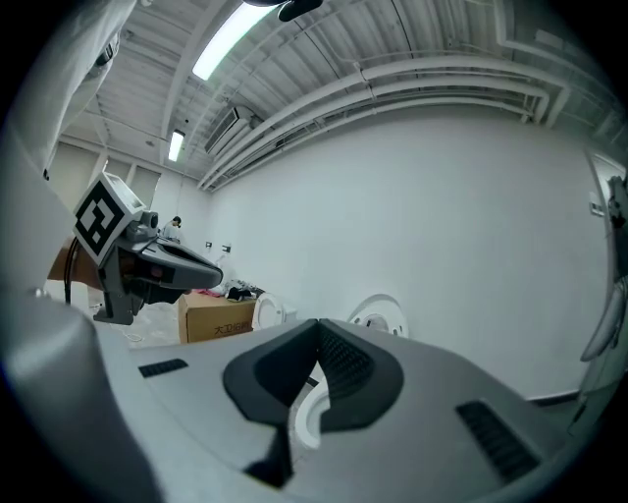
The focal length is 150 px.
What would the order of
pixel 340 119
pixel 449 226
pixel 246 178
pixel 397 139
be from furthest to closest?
pixel 246 178 → pixel 340 119 → pixel 397 139 → pixel 449 226

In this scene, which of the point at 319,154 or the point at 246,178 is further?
the point at 246,178

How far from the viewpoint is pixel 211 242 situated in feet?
9.11

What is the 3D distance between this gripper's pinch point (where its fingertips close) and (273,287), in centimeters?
148.2

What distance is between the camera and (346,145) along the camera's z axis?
49.53 inches

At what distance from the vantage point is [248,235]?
75.03 inches

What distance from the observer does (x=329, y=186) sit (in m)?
1.29

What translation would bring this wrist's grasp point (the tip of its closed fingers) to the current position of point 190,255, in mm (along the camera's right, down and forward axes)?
(-178, -41, 71)

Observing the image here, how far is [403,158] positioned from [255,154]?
208.8 cm

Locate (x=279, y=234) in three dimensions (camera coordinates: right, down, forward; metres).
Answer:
(-0.412, -0.141, 1.550)

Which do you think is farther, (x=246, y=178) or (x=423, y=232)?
(x=246, y=178)

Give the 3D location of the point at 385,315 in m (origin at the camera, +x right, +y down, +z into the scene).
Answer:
(0.407, 0.413, 0.805)

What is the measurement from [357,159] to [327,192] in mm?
396

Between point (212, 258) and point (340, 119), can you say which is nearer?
point (340, 119)

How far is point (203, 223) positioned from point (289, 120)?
328.0 cm

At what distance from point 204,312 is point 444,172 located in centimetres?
200.3

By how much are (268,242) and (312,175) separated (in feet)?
2.86

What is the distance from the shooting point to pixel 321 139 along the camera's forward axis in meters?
1.47

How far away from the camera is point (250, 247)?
182.5 cm

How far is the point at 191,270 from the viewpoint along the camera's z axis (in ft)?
0.40

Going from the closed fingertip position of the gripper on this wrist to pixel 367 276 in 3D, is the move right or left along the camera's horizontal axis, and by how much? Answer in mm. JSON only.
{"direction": "right", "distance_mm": 344}

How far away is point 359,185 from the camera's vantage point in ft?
3.67

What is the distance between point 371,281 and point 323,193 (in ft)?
2.85

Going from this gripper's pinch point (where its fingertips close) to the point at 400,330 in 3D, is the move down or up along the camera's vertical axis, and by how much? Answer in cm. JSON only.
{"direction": "down", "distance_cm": 41.6}

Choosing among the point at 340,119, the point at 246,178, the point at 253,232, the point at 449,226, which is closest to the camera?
the point at 449,226

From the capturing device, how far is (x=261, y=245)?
1700 millimetres

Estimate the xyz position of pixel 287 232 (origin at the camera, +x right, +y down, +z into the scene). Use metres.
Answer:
(-0.301, -0.154, 1.476)
